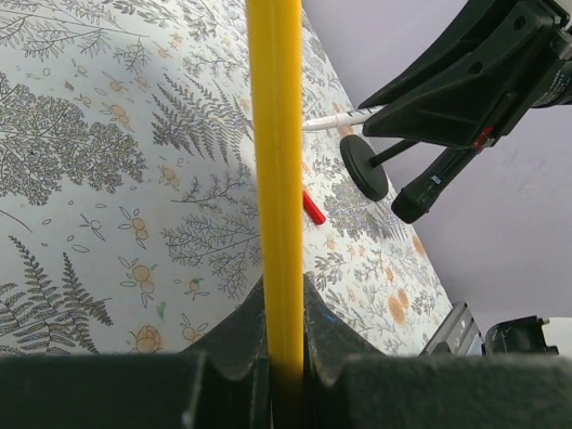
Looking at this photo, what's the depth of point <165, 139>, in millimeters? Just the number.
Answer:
353
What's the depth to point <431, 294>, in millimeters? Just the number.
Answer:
682
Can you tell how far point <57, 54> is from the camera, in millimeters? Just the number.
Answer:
306
